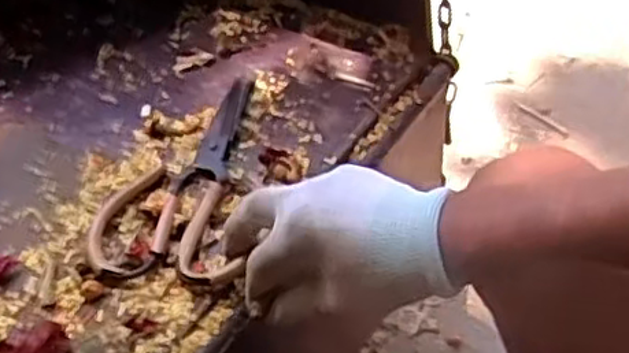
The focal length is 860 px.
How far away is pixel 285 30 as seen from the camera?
705 mm

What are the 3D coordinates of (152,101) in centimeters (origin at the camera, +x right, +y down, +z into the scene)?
(-12.0, -5.6, 66.4)

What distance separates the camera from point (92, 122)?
0.66 meters

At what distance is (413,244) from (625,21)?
5.358 feet

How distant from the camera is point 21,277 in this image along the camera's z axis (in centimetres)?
55.9

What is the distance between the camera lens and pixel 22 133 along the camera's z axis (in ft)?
2.16

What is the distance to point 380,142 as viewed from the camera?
608 mm

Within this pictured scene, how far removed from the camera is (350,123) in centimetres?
61.3

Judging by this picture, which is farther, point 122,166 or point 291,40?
point 291,40

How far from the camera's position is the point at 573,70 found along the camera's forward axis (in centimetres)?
120.0

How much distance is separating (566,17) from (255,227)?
5.154 ft

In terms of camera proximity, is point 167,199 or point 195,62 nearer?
point 167,199

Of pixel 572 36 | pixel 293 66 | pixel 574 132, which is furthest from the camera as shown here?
pixel 572 36

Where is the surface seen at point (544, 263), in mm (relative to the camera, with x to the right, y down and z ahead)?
(120, 45, 439)

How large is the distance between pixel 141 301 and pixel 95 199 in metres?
0.10

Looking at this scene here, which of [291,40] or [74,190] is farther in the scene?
[291,40]

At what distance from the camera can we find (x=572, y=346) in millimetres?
519

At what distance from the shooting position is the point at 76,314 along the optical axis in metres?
0.53

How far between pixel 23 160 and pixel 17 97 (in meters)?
0.07

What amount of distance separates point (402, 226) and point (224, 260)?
0.13m

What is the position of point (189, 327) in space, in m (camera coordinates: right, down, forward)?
(-0.071, 0.088, 0.512)

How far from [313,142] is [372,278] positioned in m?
0.18

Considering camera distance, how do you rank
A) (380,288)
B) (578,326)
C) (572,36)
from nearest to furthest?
(380,288) < (578,326) < (572,36)
